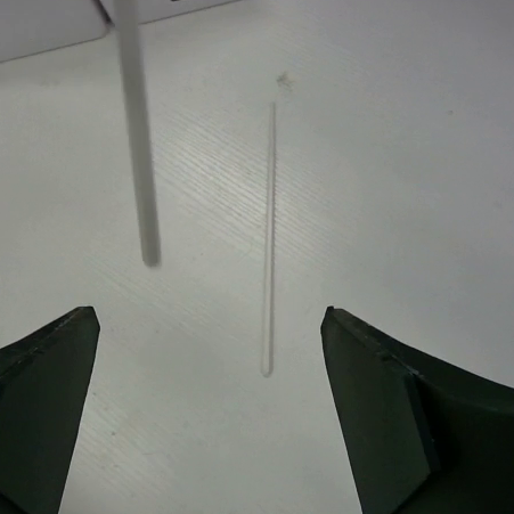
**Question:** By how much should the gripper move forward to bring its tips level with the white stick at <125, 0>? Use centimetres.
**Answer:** 35.6 centimetres

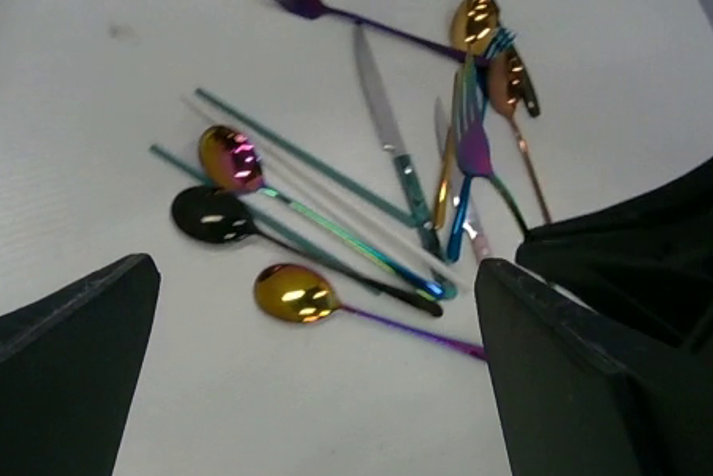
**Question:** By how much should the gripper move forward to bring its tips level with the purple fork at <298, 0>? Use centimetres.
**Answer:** 33.6 centimetres

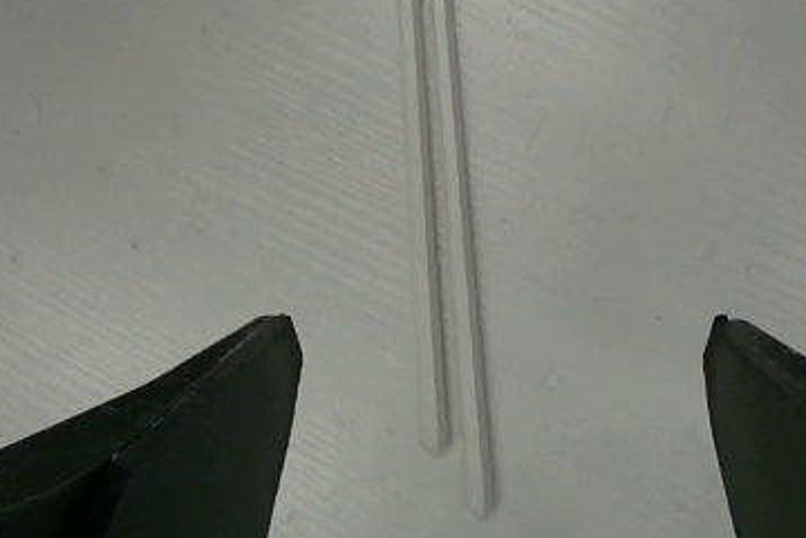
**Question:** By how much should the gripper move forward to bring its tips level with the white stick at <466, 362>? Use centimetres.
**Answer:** 5.1 centimetres

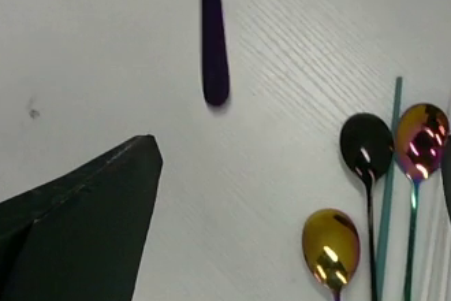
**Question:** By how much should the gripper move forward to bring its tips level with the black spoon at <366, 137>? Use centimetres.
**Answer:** 13.7 centimetres

